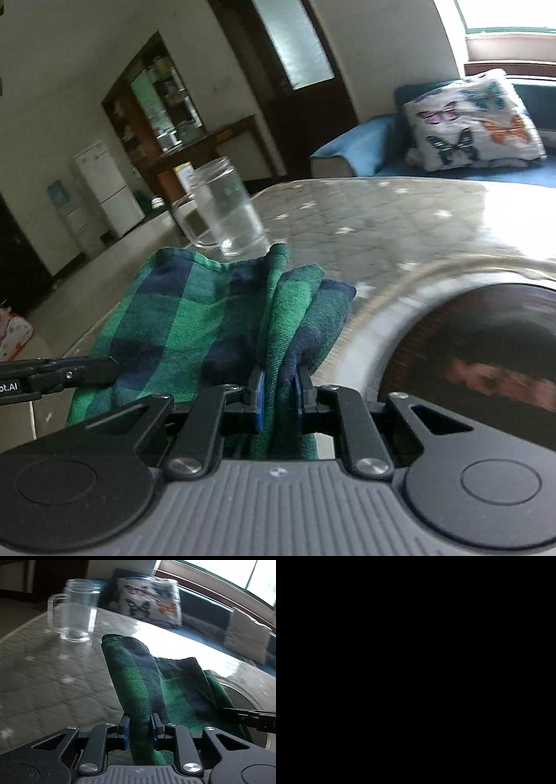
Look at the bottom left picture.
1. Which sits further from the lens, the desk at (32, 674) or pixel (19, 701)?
Looks like the desk at (32, 674).
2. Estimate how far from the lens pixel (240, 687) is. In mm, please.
It's roughly 478 millimeters from the lens.
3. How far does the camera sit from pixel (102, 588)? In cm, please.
Around 158.1 centimeters.
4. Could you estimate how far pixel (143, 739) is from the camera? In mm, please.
Approximately 140 millimeters.
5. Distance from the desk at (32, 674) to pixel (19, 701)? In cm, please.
Roughly 7.2 centimeters.
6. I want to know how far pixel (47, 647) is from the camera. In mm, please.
Roughly 372 millimeters.
